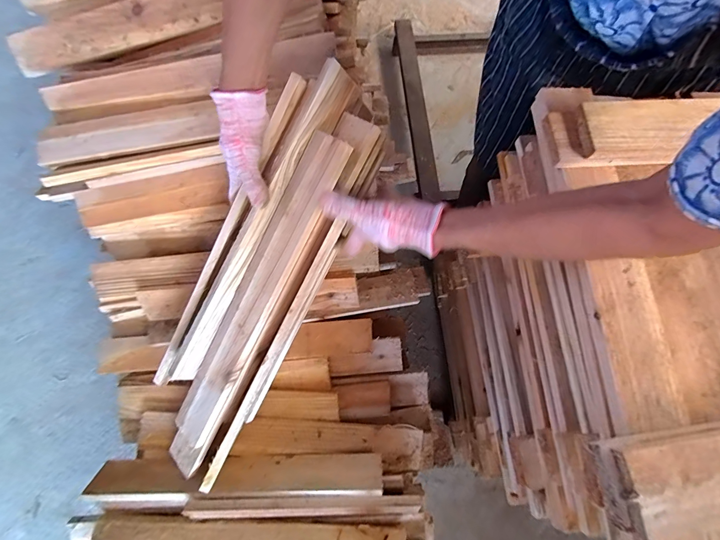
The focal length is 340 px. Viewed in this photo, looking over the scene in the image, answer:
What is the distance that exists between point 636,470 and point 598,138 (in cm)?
30.5

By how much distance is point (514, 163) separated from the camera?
1.646ft

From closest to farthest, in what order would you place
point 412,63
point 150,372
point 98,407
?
point 150,372 < point 98,407 < point 412,63

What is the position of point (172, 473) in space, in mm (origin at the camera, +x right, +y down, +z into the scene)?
(-335, 364, 598)

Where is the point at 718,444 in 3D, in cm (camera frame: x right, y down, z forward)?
(28.1, 13.7, 26.3)

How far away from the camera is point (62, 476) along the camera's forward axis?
2.994ft

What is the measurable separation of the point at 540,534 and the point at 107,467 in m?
1.025

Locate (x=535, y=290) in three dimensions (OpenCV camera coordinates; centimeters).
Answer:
(23.7, 2.8, 45.1)

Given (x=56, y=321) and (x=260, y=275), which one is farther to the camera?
(x=56, y=321)

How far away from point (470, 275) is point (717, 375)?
38.7 centimetres

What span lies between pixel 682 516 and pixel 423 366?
77.3 cm

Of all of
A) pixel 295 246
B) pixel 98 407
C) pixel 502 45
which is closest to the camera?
pixel 295 246

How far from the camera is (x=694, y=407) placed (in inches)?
11.79

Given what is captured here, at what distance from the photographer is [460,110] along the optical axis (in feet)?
4.086

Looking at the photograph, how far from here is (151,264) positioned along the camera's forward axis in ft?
1.924

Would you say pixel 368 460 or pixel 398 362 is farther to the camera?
pixel 398 362

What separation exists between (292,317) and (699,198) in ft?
1.346

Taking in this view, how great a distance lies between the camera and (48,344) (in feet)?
3.323

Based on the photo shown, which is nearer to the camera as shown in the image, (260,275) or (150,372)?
(260,275)

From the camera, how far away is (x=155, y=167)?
541mm

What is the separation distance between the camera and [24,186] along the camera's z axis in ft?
3.649

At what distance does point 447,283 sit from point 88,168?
722 millimetres

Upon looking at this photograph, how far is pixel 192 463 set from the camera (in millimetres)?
521
